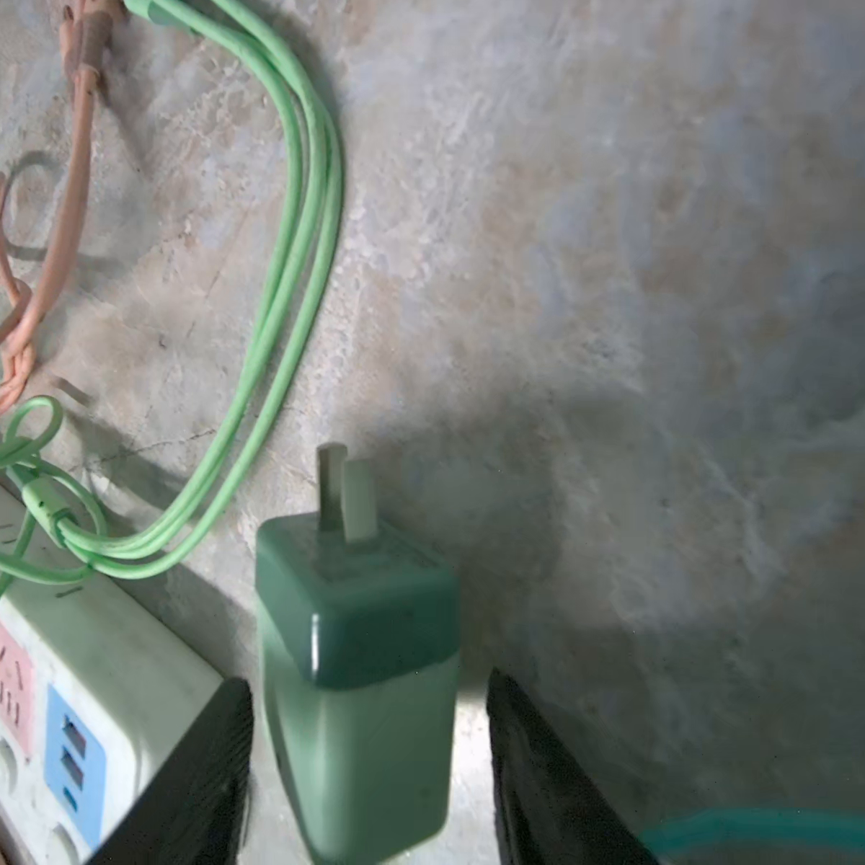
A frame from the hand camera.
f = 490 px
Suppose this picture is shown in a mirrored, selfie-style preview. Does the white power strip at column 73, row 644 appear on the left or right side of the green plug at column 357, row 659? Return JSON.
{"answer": "right"}
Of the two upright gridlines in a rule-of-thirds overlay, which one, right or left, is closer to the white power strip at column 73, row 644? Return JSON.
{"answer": "left"}
